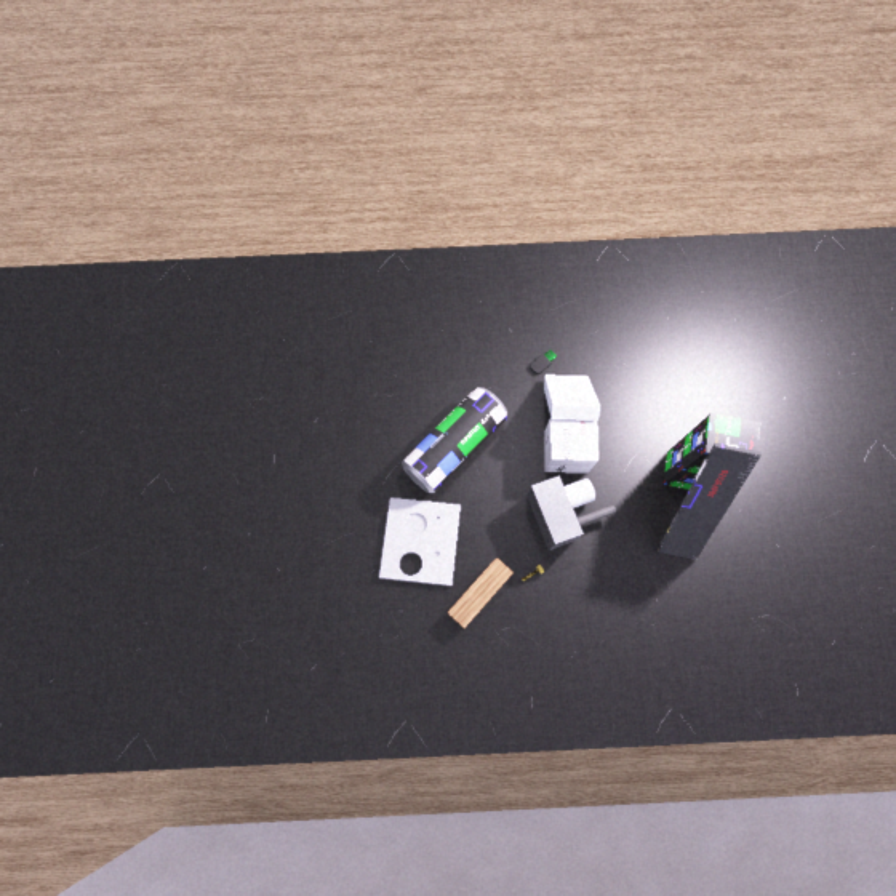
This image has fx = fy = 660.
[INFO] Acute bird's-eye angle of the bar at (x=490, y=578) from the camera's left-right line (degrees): 47
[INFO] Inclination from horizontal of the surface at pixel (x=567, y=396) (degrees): 45
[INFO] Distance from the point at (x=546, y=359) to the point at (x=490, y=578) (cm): 28.5
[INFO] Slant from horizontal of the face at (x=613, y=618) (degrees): 0
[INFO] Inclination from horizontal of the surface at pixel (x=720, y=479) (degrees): 61
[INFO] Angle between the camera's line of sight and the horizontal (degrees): 74
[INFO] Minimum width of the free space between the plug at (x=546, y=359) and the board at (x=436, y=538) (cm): 19.5
